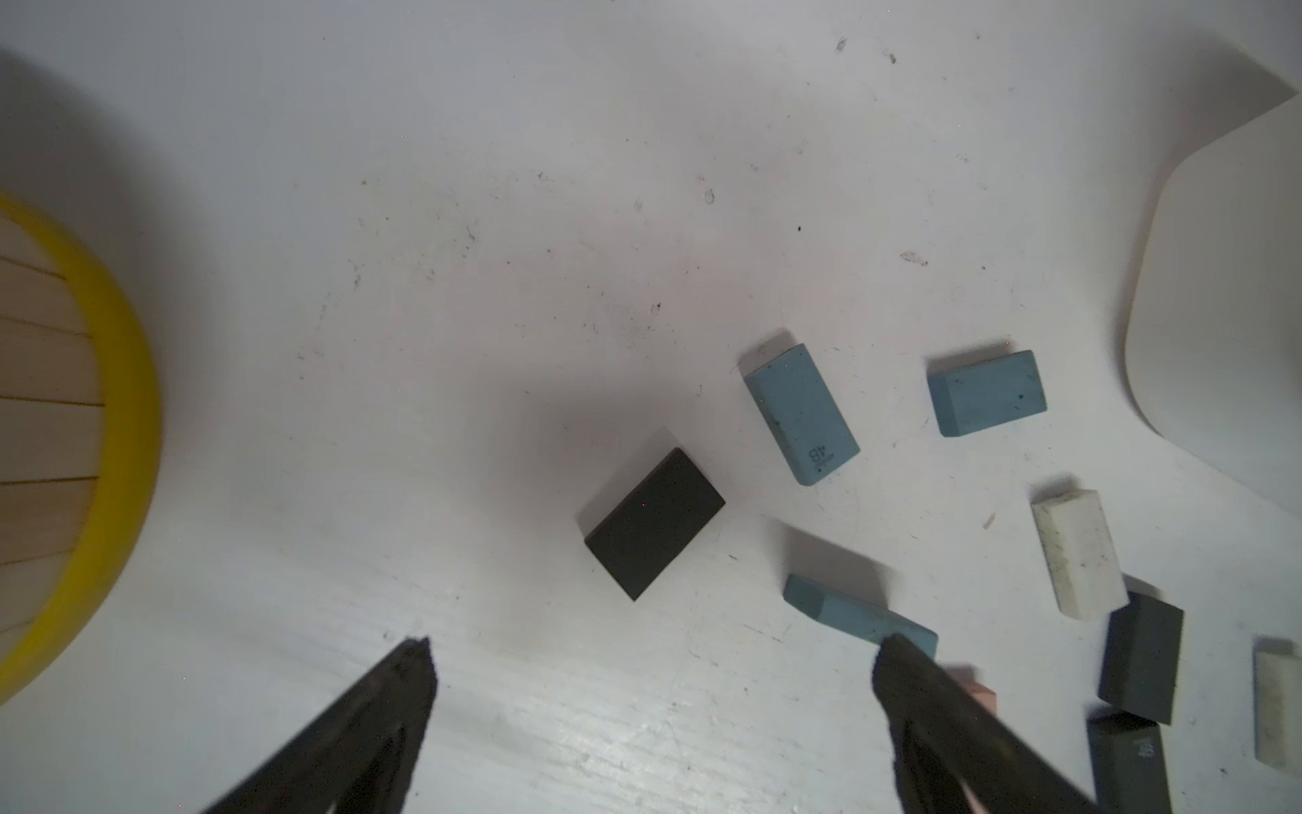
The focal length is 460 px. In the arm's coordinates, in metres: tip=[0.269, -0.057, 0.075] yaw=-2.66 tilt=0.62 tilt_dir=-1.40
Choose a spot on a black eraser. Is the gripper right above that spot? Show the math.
Black eraser: at (666, 510)
Where the gripper would land: (612, 582)
Offset right in the image ≈ 0.019 m
Offset up in the image ≈ 0.022 m
Image right, in the arm's axes = (cos(yaw), sin(yaw)) = (cos(-2.66), sin(-2.66)) = (-0.886, -0.463)
Image up, in the arm's axes = (-sin(yaw), cos(yaw)) = (0.463, -0.886)
Move = offset right · image right + offset up · image up = 0.019 · (-0.886, -0.463) + 0.022 · (0.463, -0.886) = (-0.007, -0.028) m
Target = tip + move = (0.269, -0.057) + (-0.007, -0.028) = (0.262, -0.085) m
Distance to move = √((-0.007)² + (-0.028)²) = 0.029 m
Lined up (within 0.02 m)? 0.029 ≥ 0.02, so no
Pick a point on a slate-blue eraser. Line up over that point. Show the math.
Slate-blue eraser: at (856, 617)
Where the gripper would land: (612, 582)
Offset right in the image ≈ 0.077 m
Offset up in the image ≈ -0.010 m
Image right, in the arm's axes = (cos(yaw), sin(yaw)) = (cos(-2.66), sin(-2.66)) = (-0.886, -0.463)
Image up, in the arm's axes = (-sin(yaw), cos(yaw)) = (0.463, -0.886)
Move = offset right · image right + offset up · image up = 0.077 · (-0.886, -0.463) + (-0.010) · (0.463, -0.886) = (-0.073, -0.027) m
Target = tip + move = (0.269, -0.057) + (-0.073, -0.027) = (0.196, -0.084) m
Distance to move = √((-0.073)² + (-0.027)²) = 0.078 m
Lined up before moving (within 0.02 m)? 0.078 ≥ 0.02, so no
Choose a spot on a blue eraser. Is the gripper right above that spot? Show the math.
Blue eraser: at (802, 416)
Where the gripper would land: (612, 582)
Offset right in the image ≈ 0.070 m
Offset up in the image ≈ 0.052 m
Image right, in the arm's axes = (cos(yaw), sin(yaw)) = (cos(-2.66), sin(-2.66)) = (-0.886, -0.463)
Image up, in the arm's axes = (-sin(yaw), cos(yaw)) = (0.463, -0.886)
Move = offset right · image right + offset up · image up = 0.070 · (-0.886, -0.463) + 0.052 · (0.463, -0.886) = (-0.038, -0.078) m
Target = tip + move = (0.269, -0.057) + (-0.038, -0.078) = (0.231, -0.135) m
Distance to move = √((-0.038)² + (-0.078)²) = 0.087 m
Lined up (within 0.02 m)? 0.087 ≥ 0.02, so no
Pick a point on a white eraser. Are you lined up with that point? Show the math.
White eraser: at (1073, 535)
Where the gripper would land: (612, 582)
Offset right in the image ≈ 0.186 m
Offset up in the image ≈ 0.008 m
Image right, in the arm's axes = (cos(yaw), sin(yaw)) = (cos(-2.66), sin(-2.66)) = (-0.886, -0.463)
Image up, in the arm's axes = (-sin(yaw), cos(yaw)) = (0.463, -0.886)
Move = offset right · image right + offset up · image up = 0.186 · (-0.886, -0.463) + 0.008 · (0.463, -0.886) = (-0.161, -0.093) m
Target = tip + move = (0.269, -0.057) + (-0.161, -0.093) = (0.108, -0.150) m
Distance to move = √((-0.161)² + (-0.093)²) = 0.186 m
Lined up (within 0.02 m)? 0.186 ≥ 0.02, so no
